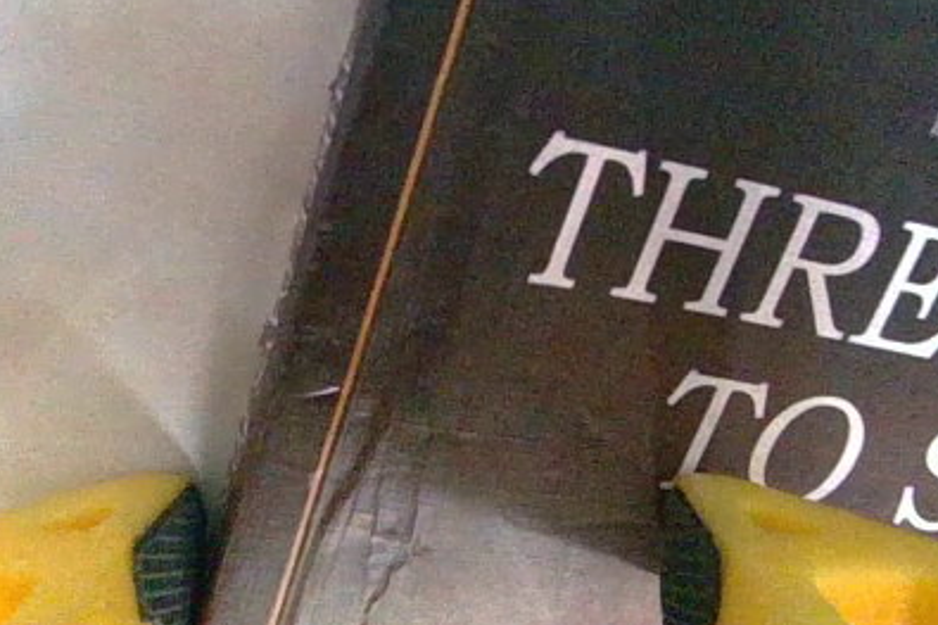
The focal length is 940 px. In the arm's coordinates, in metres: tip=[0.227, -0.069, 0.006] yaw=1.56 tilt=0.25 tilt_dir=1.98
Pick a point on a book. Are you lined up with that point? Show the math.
Book: at (746, 72)
Going straight down, the gripper lands at: (429, 515)
Offset right in the picture ~ 0.022 m
Offset up in the picture ~ 0.047 m
Picture right, in the arm's axes = (cos(yaw), sin(yaw)) = (cos(1.56), sin(1.56)) = (0.011, 1.000)
Picture up, in the arm's axes = (-sin(yaw), cos(yaw)) = (-1.000, 0.011)
Move = offset right * picture right + offset up * picture up = 0.022 * (0.011, 1.000) + 0.047 * (-1.000, 0.011) = (-0.047, 0.023) m
New position = tip + move = (0.227, -0.069) + (-0.047, 0.023) = (0.180, -0.046) m
Distance to move = sqrt((-0.047)**2 + 0.023**2) = 0.052 m
Lined up (within 0.02 m)? 0.052 >= 0.02, so no
